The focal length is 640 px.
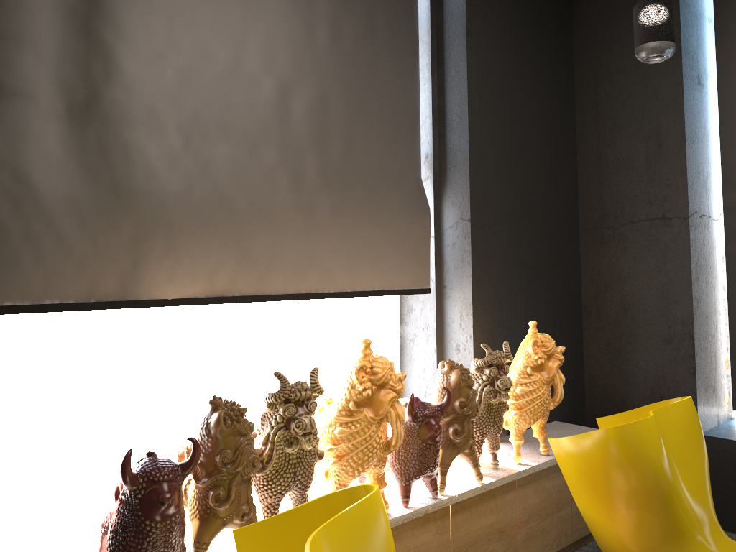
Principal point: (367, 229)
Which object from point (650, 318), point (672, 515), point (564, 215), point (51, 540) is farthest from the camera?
point (564, 215)

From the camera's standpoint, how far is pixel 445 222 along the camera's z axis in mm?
3506

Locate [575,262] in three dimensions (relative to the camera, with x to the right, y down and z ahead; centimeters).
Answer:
(132, 21, 406)

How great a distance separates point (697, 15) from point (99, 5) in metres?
3.39

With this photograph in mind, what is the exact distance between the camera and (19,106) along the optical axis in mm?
2152

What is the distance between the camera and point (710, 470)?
348 centimetres

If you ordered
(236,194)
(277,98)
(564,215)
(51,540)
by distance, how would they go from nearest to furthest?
(51,540) < (236,194) < (277,98) < (564,215)

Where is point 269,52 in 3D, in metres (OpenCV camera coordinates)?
(-0.44, -0.79, 2.85)

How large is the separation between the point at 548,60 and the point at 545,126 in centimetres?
43

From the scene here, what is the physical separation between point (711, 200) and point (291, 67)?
8.76 feet

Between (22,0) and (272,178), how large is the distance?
114cm

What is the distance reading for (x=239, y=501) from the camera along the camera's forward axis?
1.90 metres

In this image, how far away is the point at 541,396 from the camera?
9.56 ft

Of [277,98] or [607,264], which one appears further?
[607,264]

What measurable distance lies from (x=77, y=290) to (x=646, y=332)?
3.10 metres

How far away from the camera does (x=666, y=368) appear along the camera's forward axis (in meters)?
3.68

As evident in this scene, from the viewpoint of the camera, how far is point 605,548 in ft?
7.98

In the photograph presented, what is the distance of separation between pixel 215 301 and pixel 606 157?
2.65m

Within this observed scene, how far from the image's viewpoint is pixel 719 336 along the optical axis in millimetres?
3809

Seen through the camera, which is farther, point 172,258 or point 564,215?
point 564,215

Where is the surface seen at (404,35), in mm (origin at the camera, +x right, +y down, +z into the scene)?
(196, -1052, 3440)

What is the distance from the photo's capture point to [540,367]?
2.94 metres

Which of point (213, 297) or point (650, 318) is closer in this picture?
point (213, 297)
